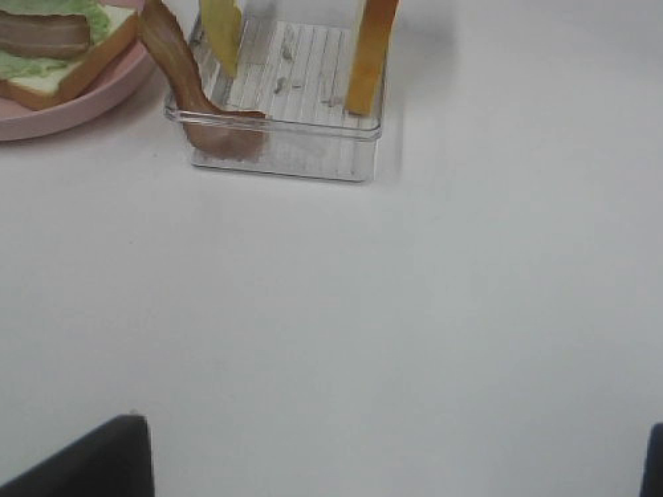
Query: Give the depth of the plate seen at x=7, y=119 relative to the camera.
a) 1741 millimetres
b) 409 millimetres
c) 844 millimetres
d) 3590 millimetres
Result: b
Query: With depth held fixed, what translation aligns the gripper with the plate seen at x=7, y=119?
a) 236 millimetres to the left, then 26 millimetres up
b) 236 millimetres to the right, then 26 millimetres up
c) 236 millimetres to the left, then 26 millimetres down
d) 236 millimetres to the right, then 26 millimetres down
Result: a
